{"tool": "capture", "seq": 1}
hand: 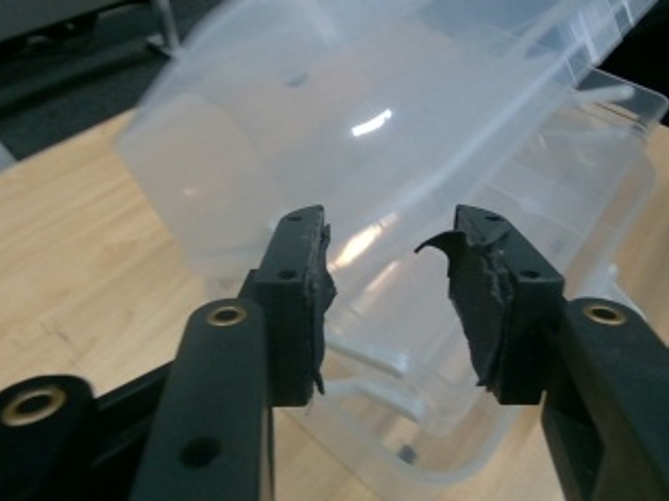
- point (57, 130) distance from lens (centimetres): 155.1
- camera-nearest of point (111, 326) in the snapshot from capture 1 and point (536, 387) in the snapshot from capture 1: point (536, 387) in the snapshot from capture 1
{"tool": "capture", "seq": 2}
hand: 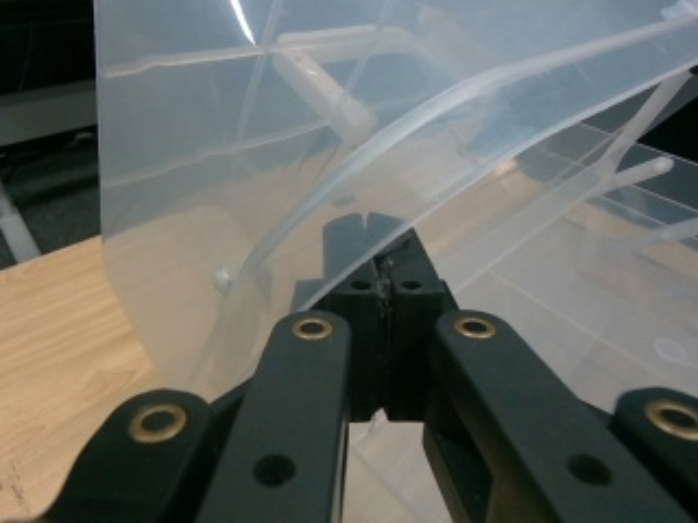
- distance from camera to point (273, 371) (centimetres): 6.7
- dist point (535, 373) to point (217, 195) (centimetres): 12.4
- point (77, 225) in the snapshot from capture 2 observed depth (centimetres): 150.9
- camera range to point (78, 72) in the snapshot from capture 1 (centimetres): 177.5
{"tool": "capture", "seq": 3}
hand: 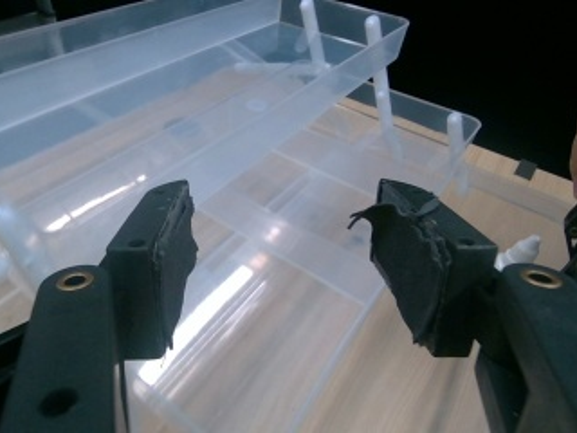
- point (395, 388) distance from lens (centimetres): 29.5
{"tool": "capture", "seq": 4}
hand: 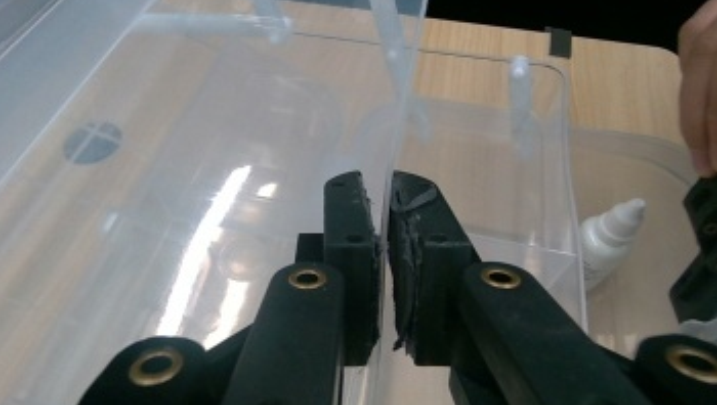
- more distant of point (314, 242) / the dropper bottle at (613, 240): dropper bottle at (613, 240)
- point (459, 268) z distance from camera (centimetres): 8.3
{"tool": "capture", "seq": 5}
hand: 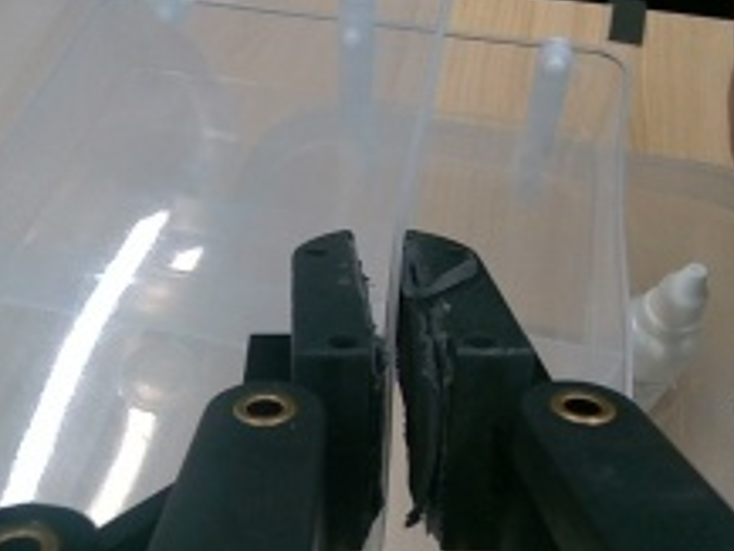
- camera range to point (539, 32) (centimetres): 47.1
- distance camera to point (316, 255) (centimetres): 11.5
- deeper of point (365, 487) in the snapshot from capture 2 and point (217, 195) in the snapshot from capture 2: point (365, 487) in the snapshot from capture 2
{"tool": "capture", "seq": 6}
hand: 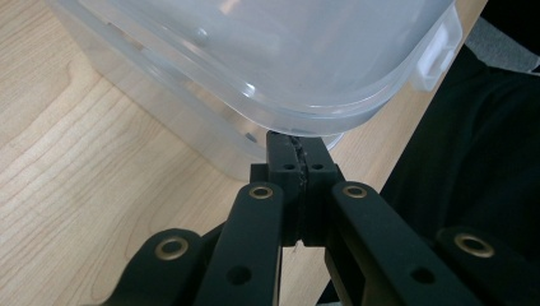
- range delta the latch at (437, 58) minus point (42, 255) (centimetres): 3.0
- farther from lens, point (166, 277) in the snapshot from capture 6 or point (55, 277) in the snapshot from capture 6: point (55, 277) in the snapshot from capture 6
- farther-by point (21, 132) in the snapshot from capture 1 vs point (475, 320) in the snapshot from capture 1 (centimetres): 144.5
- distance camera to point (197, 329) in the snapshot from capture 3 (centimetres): 30.5
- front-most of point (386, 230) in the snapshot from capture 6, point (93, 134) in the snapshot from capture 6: point (386, 230) in the snapshot from capture 6
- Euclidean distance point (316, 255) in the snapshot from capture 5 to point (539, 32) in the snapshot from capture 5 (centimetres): 40.3
